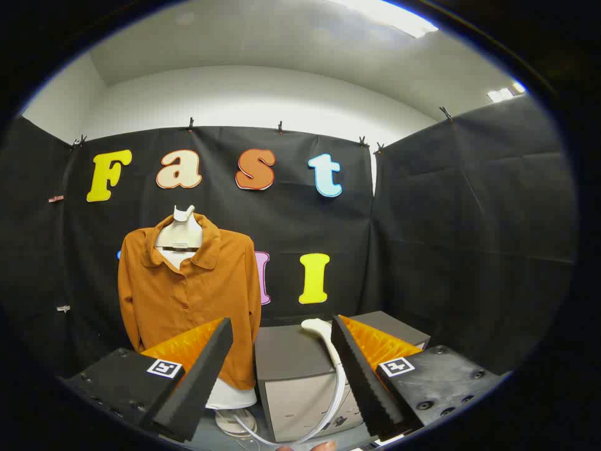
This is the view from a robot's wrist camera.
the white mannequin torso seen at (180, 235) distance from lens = 0.50 metres.
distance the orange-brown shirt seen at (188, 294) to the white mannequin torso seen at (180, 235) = 0.19 metres.
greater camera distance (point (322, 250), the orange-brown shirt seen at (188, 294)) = Point (322, 250).
